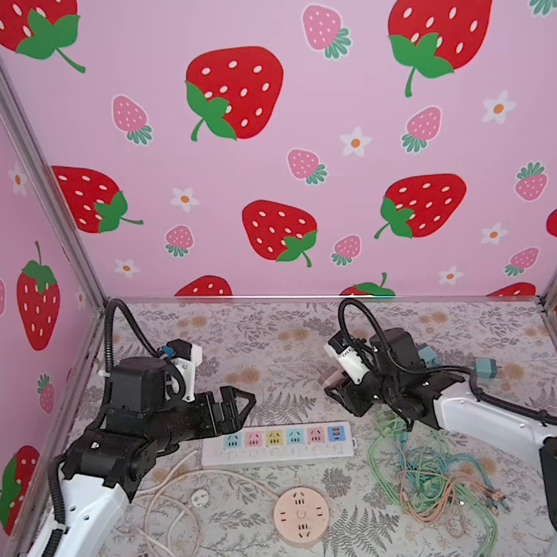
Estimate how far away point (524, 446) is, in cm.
54.5
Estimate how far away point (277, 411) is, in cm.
103.1
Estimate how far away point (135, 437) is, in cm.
54.1
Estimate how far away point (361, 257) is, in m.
1.18
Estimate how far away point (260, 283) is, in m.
1.25
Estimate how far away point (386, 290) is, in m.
1.26
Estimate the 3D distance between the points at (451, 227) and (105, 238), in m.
0.82
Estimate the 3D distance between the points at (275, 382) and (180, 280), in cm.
39.1
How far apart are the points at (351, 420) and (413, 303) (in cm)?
41.0
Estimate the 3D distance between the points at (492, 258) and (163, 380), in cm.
91.3
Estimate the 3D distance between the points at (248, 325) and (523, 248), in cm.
70.6
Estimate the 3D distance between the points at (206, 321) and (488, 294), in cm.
76.2
